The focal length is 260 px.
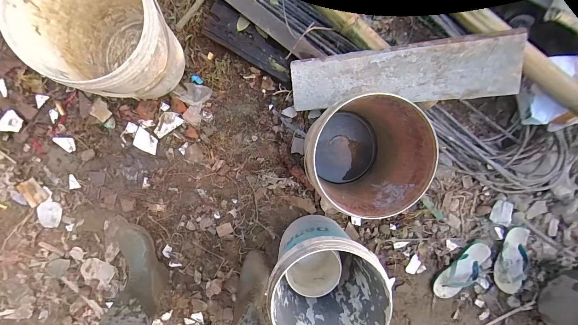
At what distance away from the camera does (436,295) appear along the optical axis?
100.9 centimetres

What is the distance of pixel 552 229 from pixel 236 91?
134.0 centimetres

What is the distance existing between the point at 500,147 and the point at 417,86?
0.480 m

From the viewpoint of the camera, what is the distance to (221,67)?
37.38 inches

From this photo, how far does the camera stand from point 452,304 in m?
1.039

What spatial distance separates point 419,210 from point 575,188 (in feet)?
1.993

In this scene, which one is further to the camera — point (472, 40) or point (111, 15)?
point (111, 15)

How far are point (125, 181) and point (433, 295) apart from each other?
4.084ft

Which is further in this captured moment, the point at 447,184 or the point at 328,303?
the point at 447,184

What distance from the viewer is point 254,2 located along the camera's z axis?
2.835 ft

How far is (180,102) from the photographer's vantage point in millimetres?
943

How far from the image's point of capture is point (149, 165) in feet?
3.138

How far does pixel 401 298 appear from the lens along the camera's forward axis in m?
1.018

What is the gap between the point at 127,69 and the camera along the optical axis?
61.8 centimetres

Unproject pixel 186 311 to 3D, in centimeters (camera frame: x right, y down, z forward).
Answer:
(-38.4, 56.0, 98.1)

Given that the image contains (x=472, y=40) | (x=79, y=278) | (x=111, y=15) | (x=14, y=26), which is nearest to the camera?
(x=14, y=26)

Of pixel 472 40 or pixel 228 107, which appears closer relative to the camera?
pixel 472 40

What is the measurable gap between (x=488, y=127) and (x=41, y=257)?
1.724 m

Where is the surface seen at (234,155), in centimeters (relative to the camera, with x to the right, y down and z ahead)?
(-20.0, -2.6, 96.7)

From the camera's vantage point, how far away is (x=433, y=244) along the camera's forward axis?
1000 mm

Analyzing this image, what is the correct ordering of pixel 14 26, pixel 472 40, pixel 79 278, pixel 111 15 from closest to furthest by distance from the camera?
pixel 14 26
pixel 472 40
pixel 111 15
pixel 79 278

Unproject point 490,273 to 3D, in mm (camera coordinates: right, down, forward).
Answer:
(782, 432, 1016)

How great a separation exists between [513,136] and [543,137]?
0.304 feet
